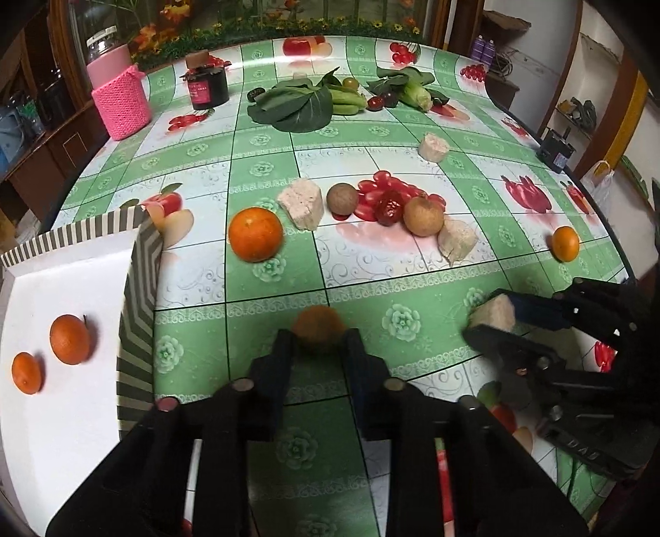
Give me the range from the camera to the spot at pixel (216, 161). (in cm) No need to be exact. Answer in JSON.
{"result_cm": 21}
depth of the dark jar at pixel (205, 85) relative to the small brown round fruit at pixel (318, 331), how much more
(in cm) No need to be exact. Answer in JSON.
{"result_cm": 14}
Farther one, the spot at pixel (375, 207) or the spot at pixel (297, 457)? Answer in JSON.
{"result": "spot at pixel (375, 207)"}
